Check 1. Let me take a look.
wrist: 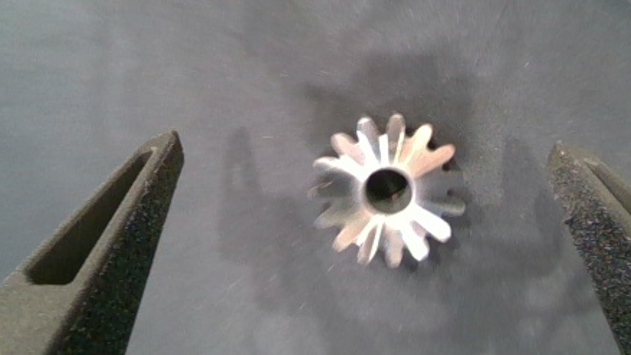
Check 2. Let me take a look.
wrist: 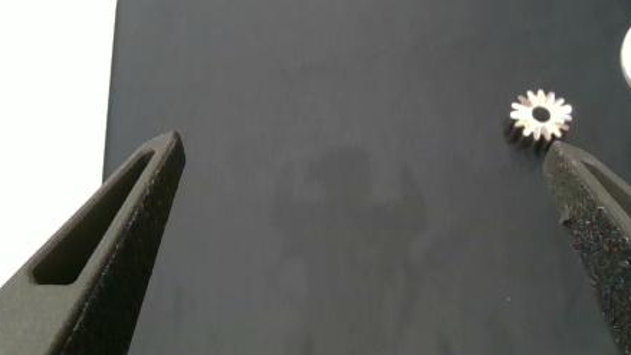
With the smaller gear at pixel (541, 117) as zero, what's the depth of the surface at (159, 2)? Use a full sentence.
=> The depth gap between the smaller gear at pixel (541, 117) and the farther surface at (159, 2) is 0.138 meters.
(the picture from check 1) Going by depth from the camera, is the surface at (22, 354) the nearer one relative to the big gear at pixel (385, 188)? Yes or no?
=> Yes.
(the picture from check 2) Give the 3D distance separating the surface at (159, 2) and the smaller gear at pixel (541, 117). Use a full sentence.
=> Measured point to point, the surface at (159, 2) and the smaller gear at pixel (541, 117) are 0.433 meters apart.
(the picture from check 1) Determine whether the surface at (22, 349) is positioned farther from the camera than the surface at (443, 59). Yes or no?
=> No.
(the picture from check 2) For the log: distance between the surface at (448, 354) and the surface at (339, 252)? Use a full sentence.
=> The surface at (339, 252) lies at a distance from the surface at (448, 354) of about 0.118 meters.
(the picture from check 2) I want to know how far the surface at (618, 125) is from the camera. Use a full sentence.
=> The distance from the camera to the surface at (618, 125) is 0.414 meters.
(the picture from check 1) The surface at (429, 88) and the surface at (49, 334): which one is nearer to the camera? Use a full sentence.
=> Out of the surface at (429, 88) and the surface at (49, 334), closest to the camera is the surface at (49, 334).
